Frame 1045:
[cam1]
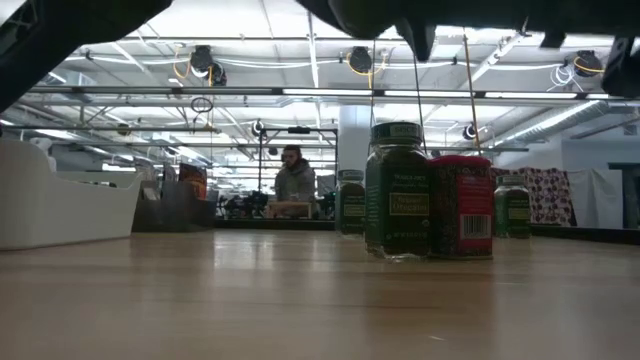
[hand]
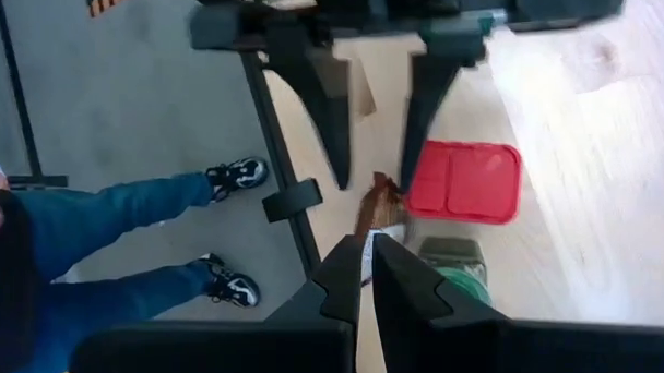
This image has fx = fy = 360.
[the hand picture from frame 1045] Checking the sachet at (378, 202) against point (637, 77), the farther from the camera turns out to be point (637, 77).
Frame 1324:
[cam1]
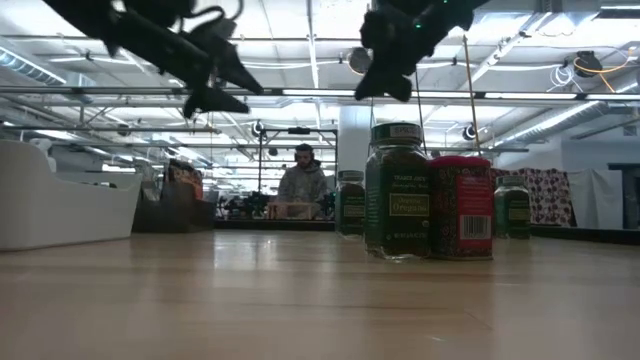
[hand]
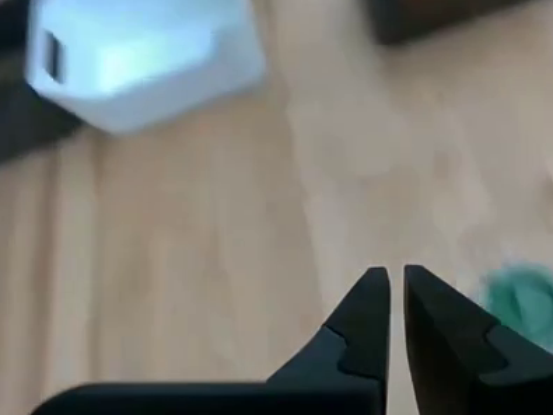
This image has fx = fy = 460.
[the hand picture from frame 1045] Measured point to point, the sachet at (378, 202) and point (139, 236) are 1544 mm apart.
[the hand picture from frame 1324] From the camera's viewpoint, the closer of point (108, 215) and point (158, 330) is point (158, 330).
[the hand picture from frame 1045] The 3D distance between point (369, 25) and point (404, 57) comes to 146 mm.
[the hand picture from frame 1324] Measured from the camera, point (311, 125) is 402 mm away.
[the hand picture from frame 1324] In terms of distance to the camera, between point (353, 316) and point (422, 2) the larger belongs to point (422, 2).
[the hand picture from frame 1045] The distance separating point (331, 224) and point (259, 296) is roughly 1040 mm.
